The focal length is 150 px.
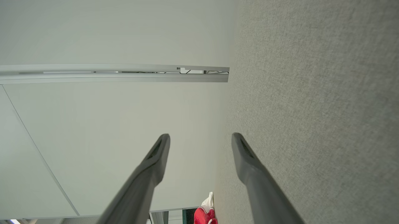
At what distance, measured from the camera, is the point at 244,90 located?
0.283 m

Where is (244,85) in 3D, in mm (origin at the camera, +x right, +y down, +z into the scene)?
(84, -71, 284)

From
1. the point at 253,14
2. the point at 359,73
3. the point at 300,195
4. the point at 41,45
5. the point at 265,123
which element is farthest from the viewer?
the point at 41,45

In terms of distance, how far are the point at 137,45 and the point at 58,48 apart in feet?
0.891

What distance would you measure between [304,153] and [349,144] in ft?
0.137

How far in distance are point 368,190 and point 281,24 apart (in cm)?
18.0

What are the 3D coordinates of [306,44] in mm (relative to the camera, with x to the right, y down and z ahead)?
(100, -75, 140)

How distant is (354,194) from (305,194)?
4.7 cm

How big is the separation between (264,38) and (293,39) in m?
0.063

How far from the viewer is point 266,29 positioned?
0.675ft

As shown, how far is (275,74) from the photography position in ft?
0.609

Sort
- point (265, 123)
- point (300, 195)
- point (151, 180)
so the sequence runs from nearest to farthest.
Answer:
point (151, 180) < point (300, 195) < point (265, 123)

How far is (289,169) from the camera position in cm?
16.4

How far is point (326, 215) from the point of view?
12.2cm

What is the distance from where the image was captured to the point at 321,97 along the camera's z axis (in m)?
0.126

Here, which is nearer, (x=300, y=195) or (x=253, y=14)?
(x=300, y=195)

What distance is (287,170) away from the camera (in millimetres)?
166

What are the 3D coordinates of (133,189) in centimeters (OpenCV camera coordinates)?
(-2.8, 2.8, 6.5)

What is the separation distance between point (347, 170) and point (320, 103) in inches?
2.20

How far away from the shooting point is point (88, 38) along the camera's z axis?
51.1 centimetres

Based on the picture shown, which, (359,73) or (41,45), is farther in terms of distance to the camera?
(41,45)

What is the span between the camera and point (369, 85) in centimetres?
9.2

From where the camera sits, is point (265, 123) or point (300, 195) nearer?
point (300, 195)
